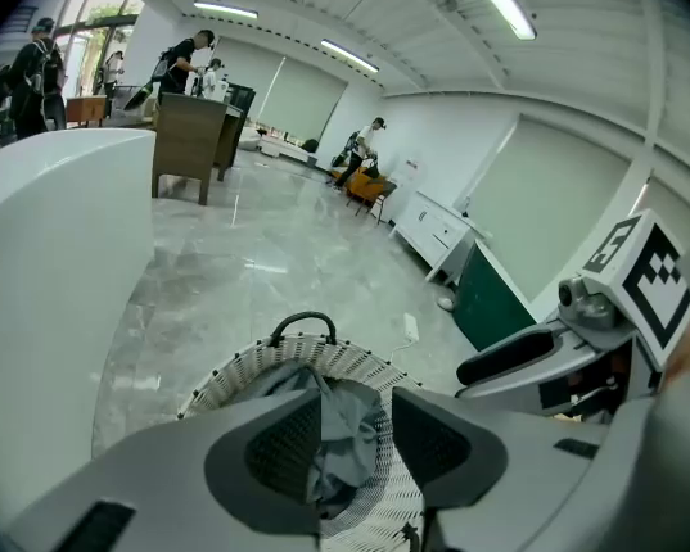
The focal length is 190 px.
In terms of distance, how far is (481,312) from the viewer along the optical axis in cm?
139.6

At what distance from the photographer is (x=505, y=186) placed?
1.94 meters

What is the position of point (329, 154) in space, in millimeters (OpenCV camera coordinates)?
(-453, -3371, 4993)

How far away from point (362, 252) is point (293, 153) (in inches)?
177.16

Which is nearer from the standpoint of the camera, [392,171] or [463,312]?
[463,312]

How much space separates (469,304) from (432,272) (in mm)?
675

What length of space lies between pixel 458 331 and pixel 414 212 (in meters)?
1.62

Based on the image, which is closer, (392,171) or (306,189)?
(306,189)

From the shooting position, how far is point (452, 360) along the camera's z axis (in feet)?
3.83

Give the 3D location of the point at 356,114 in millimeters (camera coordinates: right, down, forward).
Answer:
(243, -4203, 4323)

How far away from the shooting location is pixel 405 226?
255.8 centimetres

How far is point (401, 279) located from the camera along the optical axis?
1.80 metres

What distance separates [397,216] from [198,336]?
3.43m

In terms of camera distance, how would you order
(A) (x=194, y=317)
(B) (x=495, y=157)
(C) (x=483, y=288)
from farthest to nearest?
1. (B) (x=495, y=157)
2. (C) (x=483, y=288)
3. (A) (x=194, y=317)

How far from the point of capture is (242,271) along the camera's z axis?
95.6cm

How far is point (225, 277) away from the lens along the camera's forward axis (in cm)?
87.1

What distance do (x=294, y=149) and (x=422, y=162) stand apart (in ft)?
11.31

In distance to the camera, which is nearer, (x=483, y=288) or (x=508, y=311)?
(x=508, y=311)

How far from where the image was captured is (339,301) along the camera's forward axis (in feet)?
3.71

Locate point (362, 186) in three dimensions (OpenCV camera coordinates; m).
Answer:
(0.316, -1.647, 3.430)

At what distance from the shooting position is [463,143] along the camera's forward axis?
2.36 metres

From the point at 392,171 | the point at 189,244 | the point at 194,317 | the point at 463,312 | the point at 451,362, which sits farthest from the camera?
the point at 392,171

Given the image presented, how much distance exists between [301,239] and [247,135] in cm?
416.8
